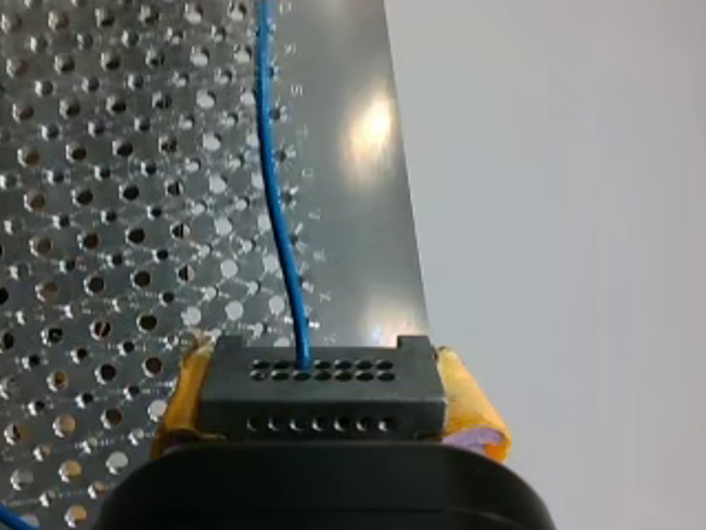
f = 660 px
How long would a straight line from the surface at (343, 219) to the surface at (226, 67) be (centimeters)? around 8.9 cm
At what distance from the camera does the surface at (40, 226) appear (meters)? around 0.285 m
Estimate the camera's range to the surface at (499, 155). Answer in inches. around 13.6 in
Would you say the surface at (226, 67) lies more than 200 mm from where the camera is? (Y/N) Y
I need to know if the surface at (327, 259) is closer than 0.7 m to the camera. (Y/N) Y
